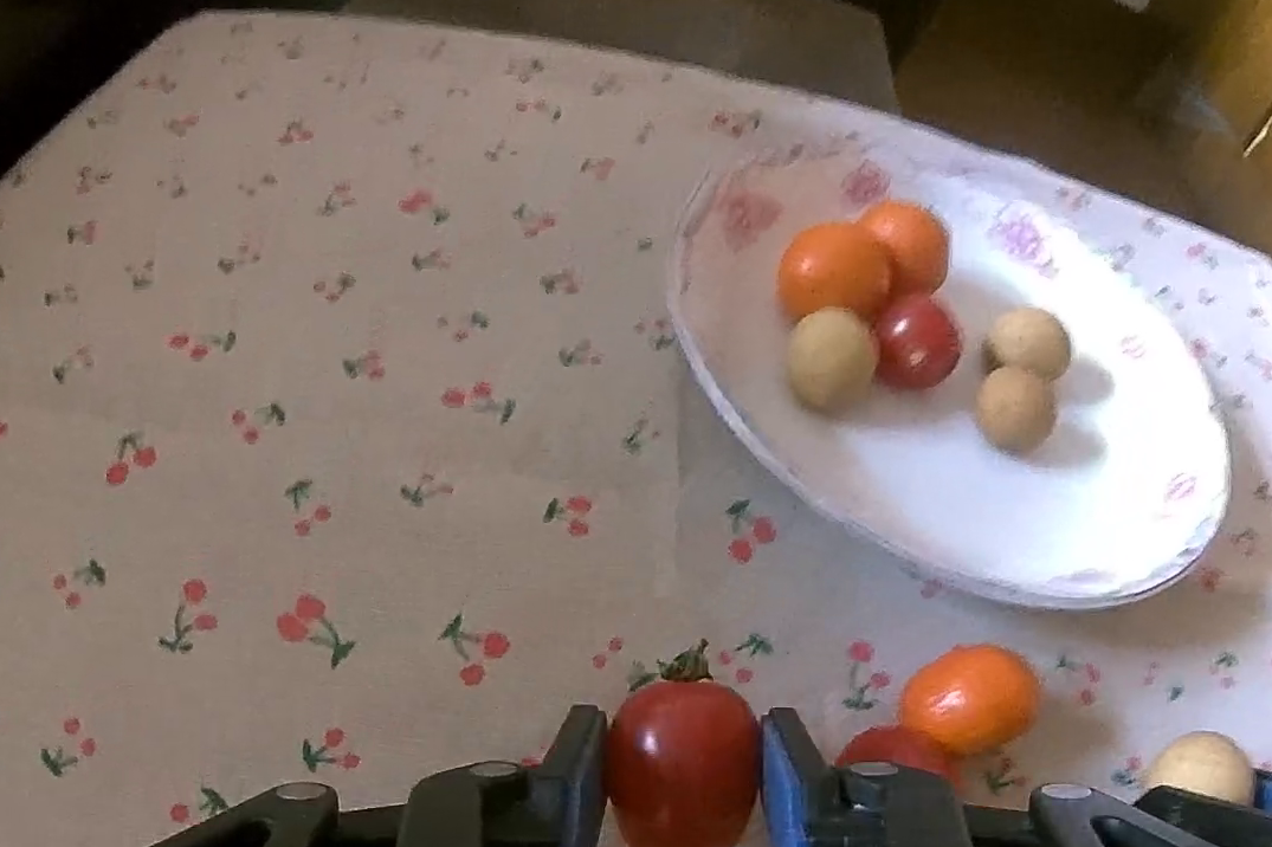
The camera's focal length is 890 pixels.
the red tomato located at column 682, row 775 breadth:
3 cm
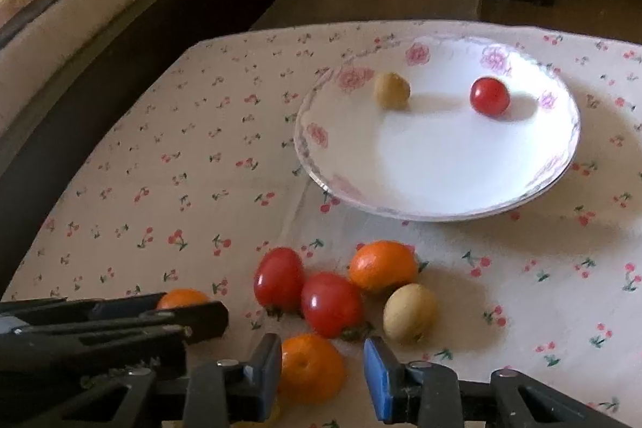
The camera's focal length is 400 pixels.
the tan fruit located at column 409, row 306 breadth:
3 cm
